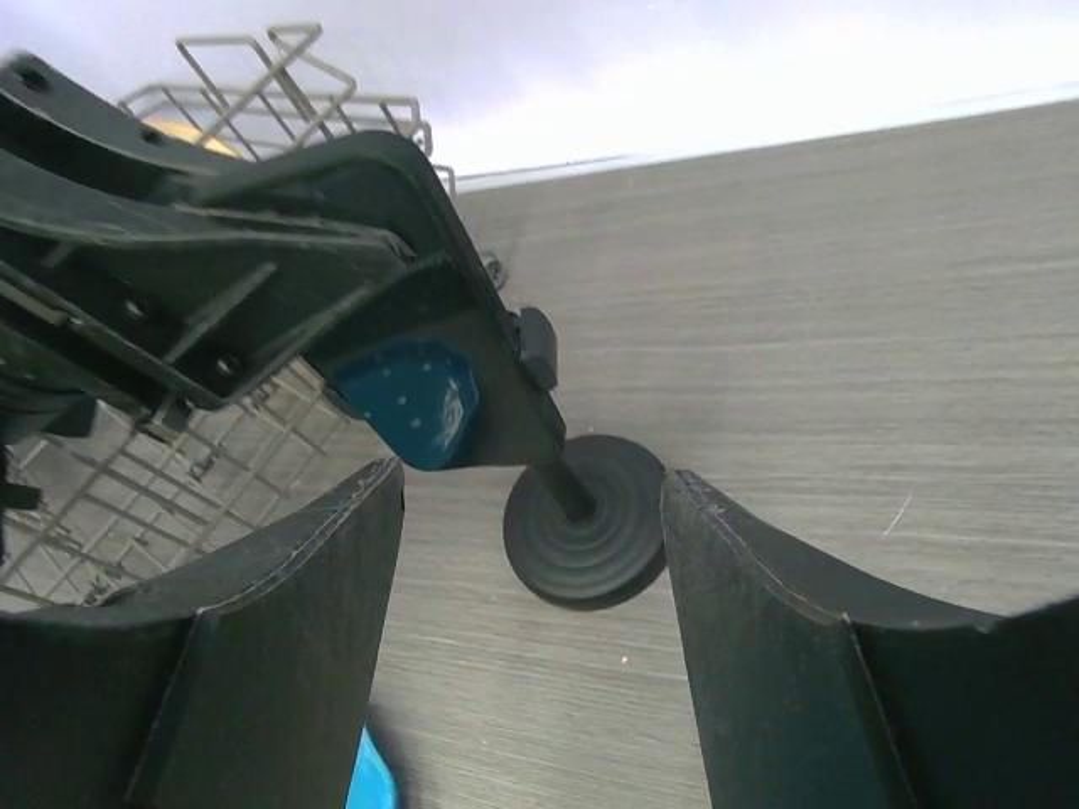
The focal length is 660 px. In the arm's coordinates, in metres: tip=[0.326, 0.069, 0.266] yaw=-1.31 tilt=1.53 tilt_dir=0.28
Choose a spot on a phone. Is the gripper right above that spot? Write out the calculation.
Phone: pixel (375, 203)
Going straight down, the gripper lands at: (714, 715)
Gap right in the image ≈ -0.033 m
Gap up in the image ≈ 0.076 m
Image right, in the arm's axes = (cos(yaw), sin(yaw)) = (cos(-1.31), sin(-1.31)) = (0.258, -0.966)
Image up, in the arm's axes = (-sin(yaw), cos(yaw)) = (0.966, 0.258)
Move = gap right · image right + gap up · image up = -0.033 · (0.258, -0.966) + 0.076 · (0.966, 0.258) = (0.065, 0.051) m
Goal = tip + move = (0.326, 0.069) + (0.065, 0.051) = (0.391, 0.120) m
Length of the move = √(0.065² + 0.051²) = 0.083 m
Lined up (within 0.02 m)? 0.083 ≥ 0.02, so no
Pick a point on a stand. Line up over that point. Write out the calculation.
Stand: pixel (585, 536)
Going straight down, the gripper lands at: (714, 715)
Gap right in the image ≈ -0.057 m
Gap up in the image ≈ 0.098 m
Image right, in the arm's axes = (cos(yaw), sin(yaw)) = (cos(-1.31), sin(-1.31)) = (0.258, -0.966)
Image up, in the arm's axes = (-sin(yaw), cos(yaw)) = (0.966, 0.258)
Move = gap right · image right + gap up · image up = -0.057 · (0.258, -0.966) + 0.098 · (0.966, 0.258) = (0.080, 0.080) m
Goal = tip + move = (0.326, 0.069) + (0.080, 0.080) = (0.406, 0.149) m
Length of the move = √(0.080² + 0.080²) = 0.113 m
Lined up to begin with (within 0.02 m)? 0.113 ≥ 0.02, so no
